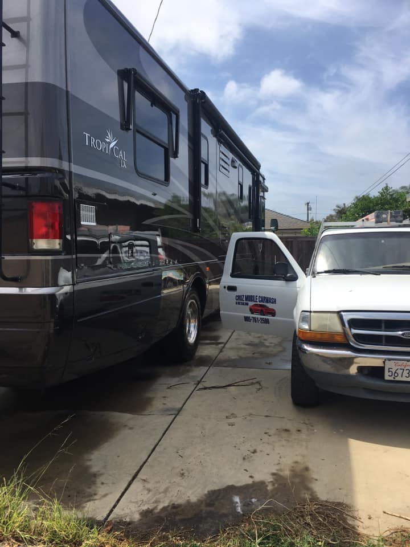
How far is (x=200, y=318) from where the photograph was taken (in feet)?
21.4

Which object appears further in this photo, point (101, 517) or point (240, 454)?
point (240, 454)

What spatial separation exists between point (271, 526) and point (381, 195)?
105 ft

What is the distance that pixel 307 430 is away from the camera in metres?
3.90

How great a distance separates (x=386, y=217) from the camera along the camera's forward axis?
22.5 ft

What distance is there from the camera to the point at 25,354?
3.00 m

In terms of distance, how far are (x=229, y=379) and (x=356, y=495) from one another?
2.48 m

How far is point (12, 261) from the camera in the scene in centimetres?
300

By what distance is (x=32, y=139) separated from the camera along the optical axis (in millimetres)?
3012

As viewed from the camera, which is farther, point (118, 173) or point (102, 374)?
point (102, 374)

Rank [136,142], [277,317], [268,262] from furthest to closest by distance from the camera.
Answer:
[268,262], [277,317], [136,142]

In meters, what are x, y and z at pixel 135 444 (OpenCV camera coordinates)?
(-0.57, 1.40, 3.69)

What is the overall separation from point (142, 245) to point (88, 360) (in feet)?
4.26

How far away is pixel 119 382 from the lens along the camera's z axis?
527 cm

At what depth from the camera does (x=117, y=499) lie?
293cm

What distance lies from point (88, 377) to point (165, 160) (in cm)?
270

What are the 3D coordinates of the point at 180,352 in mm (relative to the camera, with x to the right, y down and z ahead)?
(-312, 1025, 5828)

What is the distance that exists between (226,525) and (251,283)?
3071mm

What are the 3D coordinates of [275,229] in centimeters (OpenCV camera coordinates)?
(196, -122, 1247)

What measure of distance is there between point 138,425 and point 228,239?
15.2ft

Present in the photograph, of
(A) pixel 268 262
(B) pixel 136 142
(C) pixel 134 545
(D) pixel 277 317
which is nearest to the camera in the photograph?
(C) pixel 134 545

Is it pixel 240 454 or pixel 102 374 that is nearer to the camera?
pixel 240 454

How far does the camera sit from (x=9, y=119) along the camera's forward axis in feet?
10.1
